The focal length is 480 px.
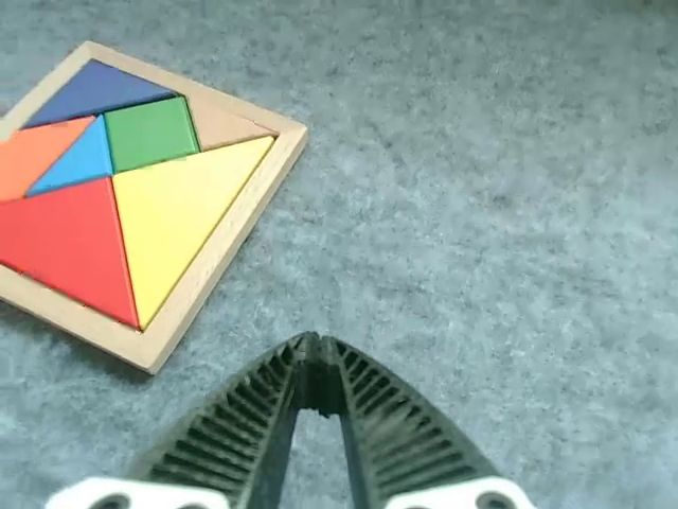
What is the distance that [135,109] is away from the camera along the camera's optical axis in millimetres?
213

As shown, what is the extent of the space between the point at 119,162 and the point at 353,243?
10.2 centimetres

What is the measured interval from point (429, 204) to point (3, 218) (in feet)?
0.56

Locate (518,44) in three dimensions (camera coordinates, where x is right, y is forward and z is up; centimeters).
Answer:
(9.2, 26.6, 11.7)

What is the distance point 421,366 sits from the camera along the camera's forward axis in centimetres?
17.7

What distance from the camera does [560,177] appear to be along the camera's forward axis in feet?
0.73

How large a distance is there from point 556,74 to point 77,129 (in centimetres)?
23.6

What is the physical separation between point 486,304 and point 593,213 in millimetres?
71

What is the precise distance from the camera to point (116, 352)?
0.537 ft

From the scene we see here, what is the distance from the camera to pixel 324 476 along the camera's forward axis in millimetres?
157

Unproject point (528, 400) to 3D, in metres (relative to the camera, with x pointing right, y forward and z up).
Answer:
(0.064, 0.173, -0.052)

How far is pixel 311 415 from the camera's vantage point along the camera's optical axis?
16.6cm

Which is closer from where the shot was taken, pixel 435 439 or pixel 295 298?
pixel 435 439

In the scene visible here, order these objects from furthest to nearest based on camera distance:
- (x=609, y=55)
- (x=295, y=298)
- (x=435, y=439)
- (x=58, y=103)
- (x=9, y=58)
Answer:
(x=609, y=55) > (x=9, y=58) > (x=58, y=103) > (x=295, y=298) > (x=435, y=439)

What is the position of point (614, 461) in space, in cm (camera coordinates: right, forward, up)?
(9.1, 16.5, -7.1)

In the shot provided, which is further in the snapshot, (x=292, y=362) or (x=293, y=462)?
(x=293, y=462)

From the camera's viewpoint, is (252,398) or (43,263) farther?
(43,263)

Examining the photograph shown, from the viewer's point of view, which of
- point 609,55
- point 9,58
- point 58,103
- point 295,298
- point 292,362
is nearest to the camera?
point 292,362

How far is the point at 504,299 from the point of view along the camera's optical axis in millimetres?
191

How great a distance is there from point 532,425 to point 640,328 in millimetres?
63

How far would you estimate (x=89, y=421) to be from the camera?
16.1cm

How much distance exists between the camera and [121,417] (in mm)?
162

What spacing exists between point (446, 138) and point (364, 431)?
170 mm
